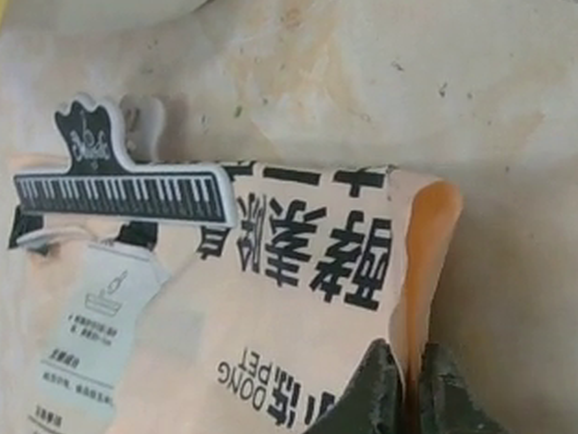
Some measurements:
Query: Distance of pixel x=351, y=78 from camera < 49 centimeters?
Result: yes
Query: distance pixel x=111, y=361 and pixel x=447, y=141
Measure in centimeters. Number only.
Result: 16.6
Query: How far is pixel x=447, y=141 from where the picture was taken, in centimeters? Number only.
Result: 17.2
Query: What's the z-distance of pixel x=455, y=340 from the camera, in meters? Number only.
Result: 0.172
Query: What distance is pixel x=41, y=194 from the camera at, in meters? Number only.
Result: 0.327
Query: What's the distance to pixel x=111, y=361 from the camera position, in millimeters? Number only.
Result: 279
